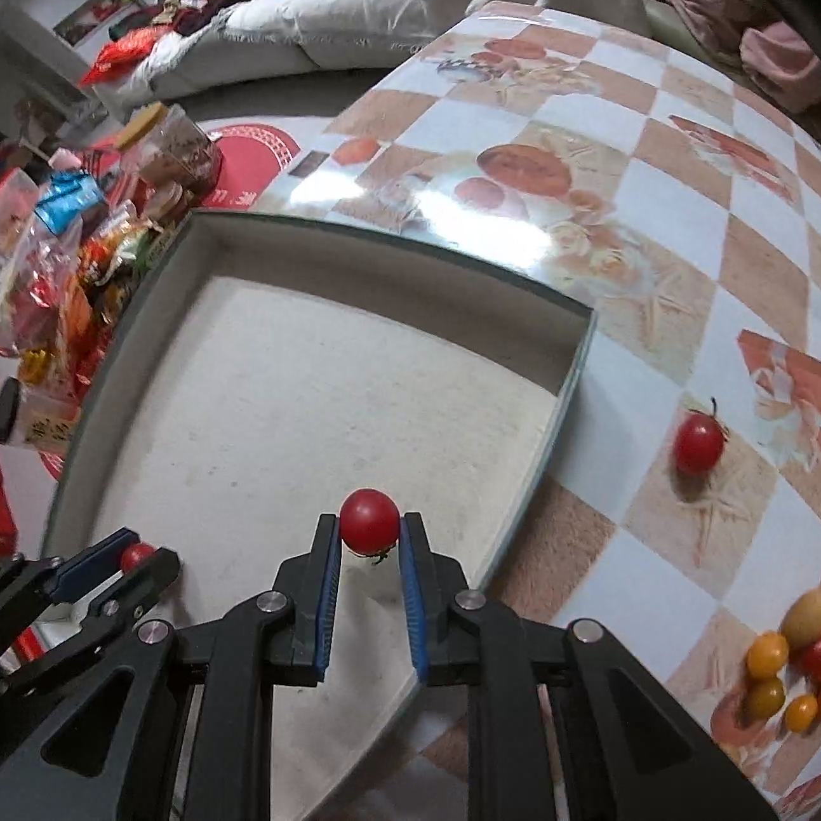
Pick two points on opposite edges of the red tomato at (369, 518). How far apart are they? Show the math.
Real size ≈ 2.1 cm
Edges: (369, 488), (369, 555)
Size in the image = 555 - 488 = 67 px
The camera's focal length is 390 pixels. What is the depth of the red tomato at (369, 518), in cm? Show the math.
Distance from the camera = focal length · real size / size in the image = 390 · 2.1 / 67 = 12.2 cm
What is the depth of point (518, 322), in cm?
14.1
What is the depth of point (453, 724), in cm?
12.5
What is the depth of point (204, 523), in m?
0.173
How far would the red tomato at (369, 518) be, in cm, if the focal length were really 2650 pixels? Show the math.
Distance from the camera = focal length · real size / size in the image = 2650 · 2.1 / 67 = 83.1 cm
